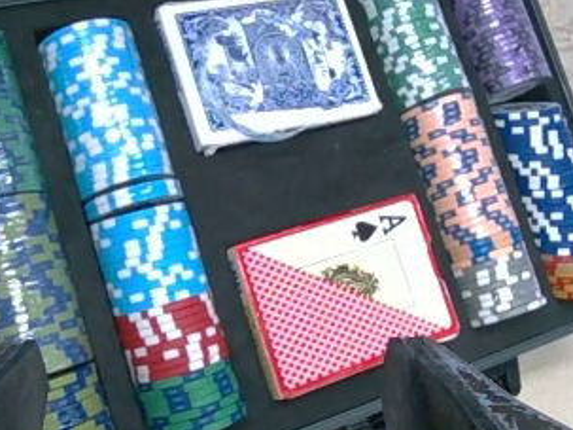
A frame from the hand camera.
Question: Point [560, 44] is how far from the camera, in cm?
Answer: 50.7cm from the camera.

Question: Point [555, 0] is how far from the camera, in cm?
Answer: 51.3cm from the camera.

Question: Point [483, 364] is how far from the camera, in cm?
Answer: 37.1cm from the camera.

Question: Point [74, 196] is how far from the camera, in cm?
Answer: 31.7cm from the camera.

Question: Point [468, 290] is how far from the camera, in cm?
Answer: 37.1cm from the camera.

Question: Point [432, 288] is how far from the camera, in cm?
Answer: 35.9cm from the camera.

